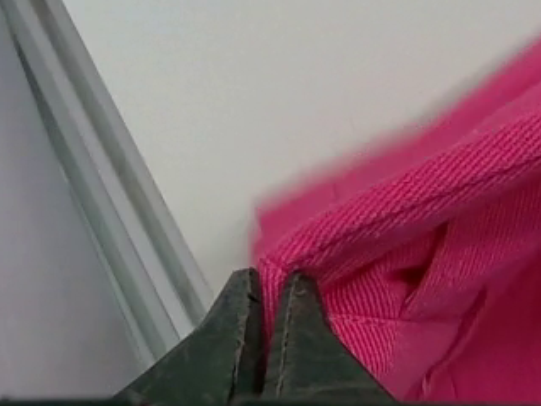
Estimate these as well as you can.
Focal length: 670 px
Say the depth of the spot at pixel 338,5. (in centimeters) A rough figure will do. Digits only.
34
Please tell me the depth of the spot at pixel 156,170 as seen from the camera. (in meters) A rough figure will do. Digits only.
0.35
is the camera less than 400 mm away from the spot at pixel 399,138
Yes.
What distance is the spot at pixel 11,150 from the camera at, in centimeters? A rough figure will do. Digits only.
34
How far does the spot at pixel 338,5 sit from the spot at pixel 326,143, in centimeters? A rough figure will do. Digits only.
7
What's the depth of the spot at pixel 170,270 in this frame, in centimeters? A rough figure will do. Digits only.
33
